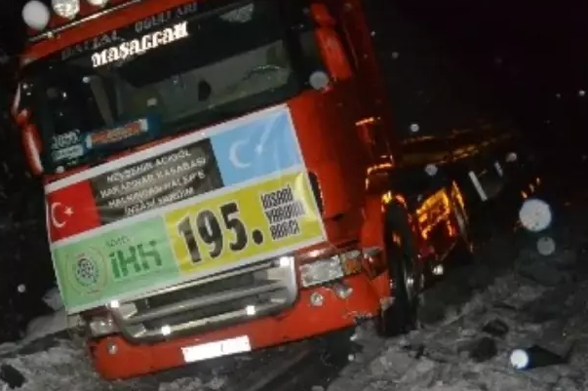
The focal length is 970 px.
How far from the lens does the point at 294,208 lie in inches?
288

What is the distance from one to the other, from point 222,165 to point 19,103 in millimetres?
1956

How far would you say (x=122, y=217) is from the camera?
25.0 ft

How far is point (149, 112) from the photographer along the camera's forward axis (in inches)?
307

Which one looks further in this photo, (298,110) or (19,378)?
(19,378)

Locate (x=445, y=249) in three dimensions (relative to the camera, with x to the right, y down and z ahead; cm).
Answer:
(176, 62, 1114)

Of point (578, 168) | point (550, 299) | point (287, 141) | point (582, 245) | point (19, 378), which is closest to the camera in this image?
point (287, 141)

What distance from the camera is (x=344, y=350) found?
29.2ft

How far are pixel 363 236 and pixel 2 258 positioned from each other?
19.4ft

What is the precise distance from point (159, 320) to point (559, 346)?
364cm

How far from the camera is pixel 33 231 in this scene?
1285 cm

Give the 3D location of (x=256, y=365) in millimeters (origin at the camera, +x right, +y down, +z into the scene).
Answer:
(-335, 1536, 8691)

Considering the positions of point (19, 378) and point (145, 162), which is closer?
point (145, 162)

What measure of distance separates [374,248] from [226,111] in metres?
1.66

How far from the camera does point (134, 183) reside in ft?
24.8

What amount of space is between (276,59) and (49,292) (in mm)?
6597

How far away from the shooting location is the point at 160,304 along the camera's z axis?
7.76 m

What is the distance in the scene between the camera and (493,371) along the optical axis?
26.0 ft

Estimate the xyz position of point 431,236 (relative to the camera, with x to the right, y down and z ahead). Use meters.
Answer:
(1.49, 0.45, 10.43)

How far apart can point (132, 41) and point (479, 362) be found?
3933 millimetres

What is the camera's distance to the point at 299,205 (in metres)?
7.30

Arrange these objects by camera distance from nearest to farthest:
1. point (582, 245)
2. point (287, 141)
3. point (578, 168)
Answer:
point (287, 141) < point (582, 245) < point (578, 168)
